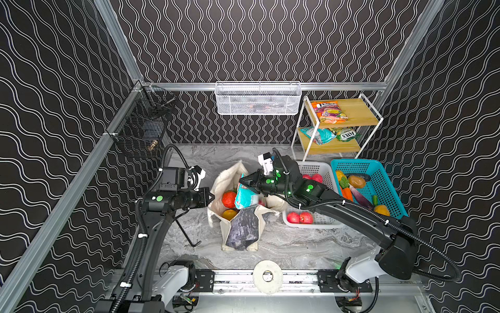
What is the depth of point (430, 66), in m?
0.729
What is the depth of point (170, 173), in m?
0.558
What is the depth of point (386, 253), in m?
0.440
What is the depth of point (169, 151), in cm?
123.6
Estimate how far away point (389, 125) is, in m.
0.953
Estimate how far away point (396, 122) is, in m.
0.901
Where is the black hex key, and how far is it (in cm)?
(193, 245), 85.0 cm
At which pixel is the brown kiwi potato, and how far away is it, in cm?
(359, 183), 100.3 cm
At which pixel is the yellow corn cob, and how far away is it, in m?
(340, 174), 1.024 m
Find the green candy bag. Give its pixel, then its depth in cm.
(345, 134), 102.2 cm
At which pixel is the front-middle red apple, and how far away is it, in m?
(305, 217), 0.864 m
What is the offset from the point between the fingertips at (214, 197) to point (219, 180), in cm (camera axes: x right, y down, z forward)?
1.3, -6.1, 2.9
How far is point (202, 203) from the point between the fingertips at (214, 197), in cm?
10.6
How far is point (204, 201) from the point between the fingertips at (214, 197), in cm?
10.9
